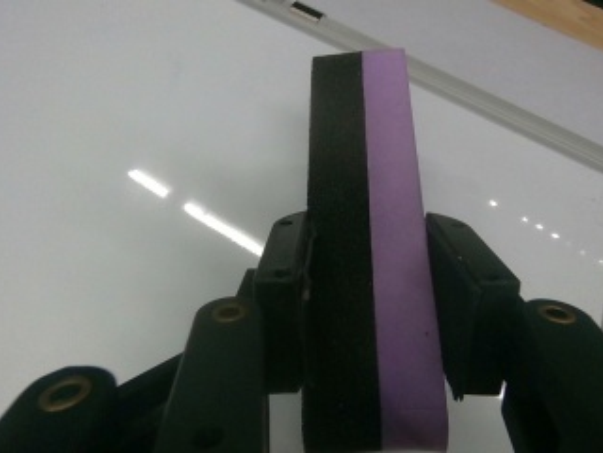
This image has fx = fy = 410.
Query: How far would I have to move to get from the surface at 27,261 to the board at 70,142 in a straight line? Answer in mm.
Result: 53
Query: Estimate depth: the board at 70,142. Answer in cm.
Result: 17.2
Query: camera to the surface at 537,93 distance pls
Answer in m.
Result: 0.225
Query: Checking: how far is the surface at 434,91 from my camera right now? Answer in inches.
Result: 8.1
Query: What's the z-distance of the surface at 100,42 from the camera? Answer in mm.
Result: 202
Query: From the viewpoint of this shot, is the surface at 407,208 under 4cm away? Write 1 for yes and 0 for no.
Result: 0
